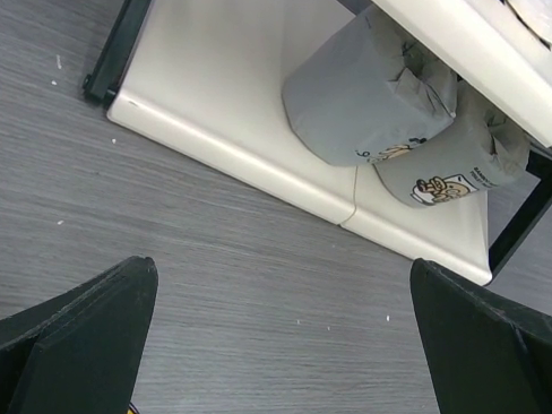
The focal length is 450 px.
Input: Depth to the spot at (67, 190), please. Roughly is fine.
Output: 0.30 metres
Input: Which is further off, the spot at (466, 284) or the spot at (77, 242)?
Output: the spot at (77, 242)
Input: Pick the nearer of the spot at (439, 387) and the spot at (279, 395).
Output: the spot at (439, 387)
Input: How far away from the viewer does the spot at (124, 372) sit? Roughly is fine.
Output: 0.12 metres
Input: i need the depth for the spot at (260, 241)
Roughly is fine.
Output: 0.38 metres
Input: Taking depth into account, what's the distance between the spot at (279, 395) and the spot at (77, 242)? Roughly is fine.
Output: 0.19 metres
